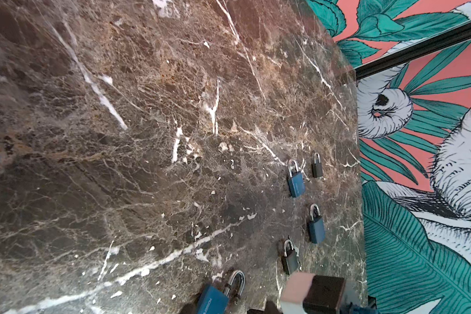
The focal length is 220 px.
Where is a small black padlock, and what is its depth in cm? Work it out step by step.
Position in the image: (318, 171)
Edge pixels: (316, 152), (317, 177)
Size in the image = sqrt((317 - 316)**2 + (177 - 152)**2) = 25 px
True size ~ 5.4 cm
Distance = focal length * true size / size in the image = 220 * 5.4 / 25 = 47.5 cm
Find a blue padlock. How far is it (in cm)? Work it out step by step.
Position in the image: (296, 181)
Edge pixels: (290, 159), (298, 195)
Size in the image = sqrt((298 - 290)**2 + (195 - 159)**2) = 37 px
True size ~ 6.5 cm
Distance = focal length * true size / size in the image = 220 * 6.5 / 37 = 38.6 cm
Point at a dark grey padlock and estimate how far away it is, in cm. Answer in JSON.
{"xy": [291, 254], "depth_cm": 37.3}
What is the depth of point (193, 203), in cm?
25.4
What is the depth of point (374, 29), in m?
0.641
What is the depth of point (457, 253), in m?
0.602
